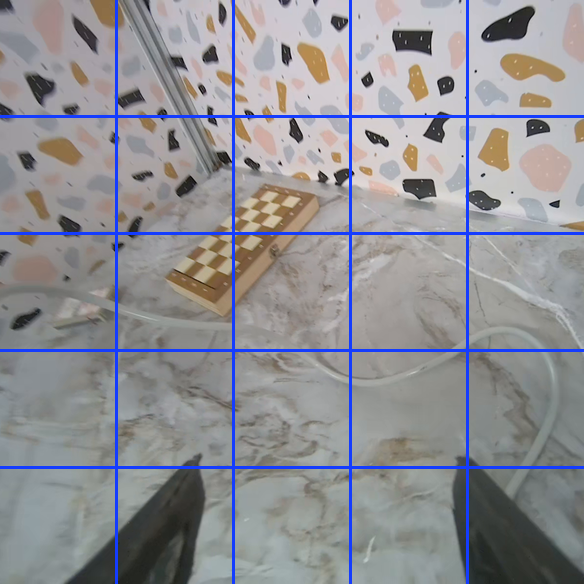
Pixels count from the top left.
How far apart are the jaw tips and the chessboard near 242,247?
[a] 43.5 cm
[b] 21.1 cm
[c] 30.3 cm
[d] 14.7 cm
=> [a] 43.5 cm
